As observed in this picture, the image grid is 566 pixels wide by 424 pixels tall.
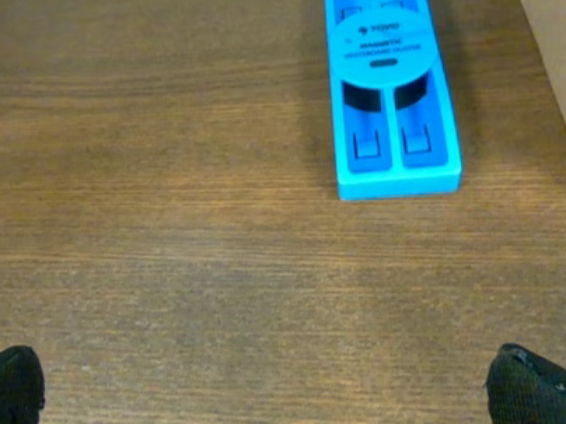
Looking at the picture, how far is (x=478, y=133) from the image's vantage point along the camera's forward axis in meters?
0.218

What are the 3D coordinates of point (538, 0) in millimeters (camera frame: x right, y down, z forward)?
(130, -108, 231)

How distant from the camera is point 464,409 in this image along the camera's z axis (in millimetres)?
166

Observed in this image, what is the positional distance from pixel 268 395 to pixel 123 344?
6.9cm

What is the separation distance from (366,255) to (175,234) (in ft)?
0.302

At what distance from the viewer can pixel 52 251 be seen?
0.755 ft

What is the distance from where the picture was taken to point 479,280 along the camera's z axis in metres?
0.186

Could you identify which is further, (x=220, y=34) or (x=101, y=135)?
(x=220, y=34)

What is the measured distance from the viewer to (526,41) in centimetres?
23.9

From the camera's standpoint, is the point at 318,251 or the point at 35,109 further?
the point at 35,109

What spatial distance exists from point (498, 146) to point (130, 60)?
22.3 centimetres

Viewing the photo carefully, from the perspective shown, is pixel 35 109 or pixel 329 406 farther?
pixel 35 109

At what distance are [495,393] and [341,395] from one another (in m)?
0.089

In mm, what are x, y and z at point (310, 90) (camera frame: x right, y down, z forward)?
(15, -67, 250)

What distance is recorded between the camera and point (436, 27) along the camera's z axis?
25.6 cm

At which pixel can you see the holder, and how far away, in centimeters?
(390, 87), 20.9 centimeters

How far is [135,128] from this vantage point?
0.260 metres

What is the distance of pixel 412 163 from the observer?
8.09 inches
